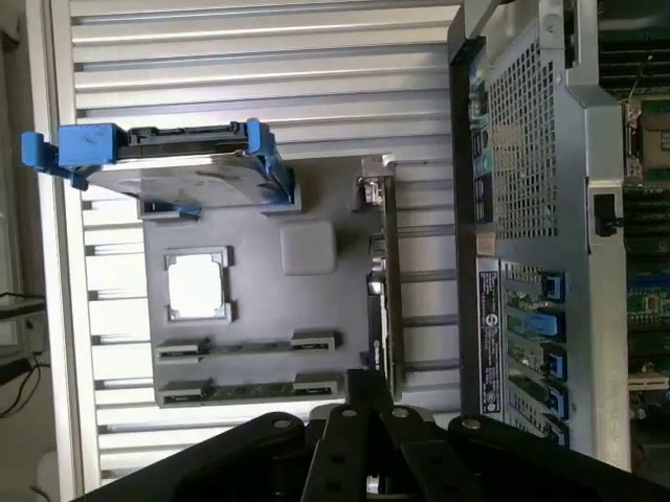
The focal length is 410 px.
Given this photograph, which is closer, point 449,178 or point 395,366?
point 395,366

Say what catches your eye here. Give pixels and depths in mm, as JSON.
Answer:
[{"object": "ram", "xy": [251, 390], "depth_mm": 346}, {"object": "grey holder tray", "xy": [283, 207], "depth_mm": 315}]

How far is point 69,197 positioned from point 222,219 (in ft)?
0.458

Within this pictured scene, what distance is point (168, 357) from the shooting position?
32.9cm

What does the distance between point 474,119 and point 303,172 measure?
0.479ft

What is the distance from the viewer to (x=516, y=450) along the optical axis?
0.090 metres

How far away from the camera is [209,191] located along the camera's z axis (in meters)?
0.279

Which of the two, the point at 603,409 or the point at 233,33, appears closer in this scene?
the point at 603,409

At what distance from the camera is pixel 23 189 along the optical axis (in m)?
1.198

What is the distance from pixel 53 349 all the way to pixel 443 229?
0.358 m

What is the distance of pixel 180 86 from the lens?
361mm

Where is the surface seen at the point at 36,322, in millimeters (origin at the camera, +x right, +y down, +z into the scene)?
(-907, 204, 1240)

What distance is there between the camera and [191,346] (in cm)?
33.0

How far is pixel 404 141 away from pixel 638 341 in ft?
0.847

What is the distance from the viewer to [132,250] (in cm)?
36.0

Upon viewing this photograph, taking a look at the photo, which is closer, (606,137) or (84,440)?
(606,137)

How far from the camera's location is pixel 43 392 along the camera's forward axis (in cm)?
127.9

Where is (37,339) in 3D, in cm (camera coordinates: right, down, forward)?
(-90.6, 25.5, 124.2)
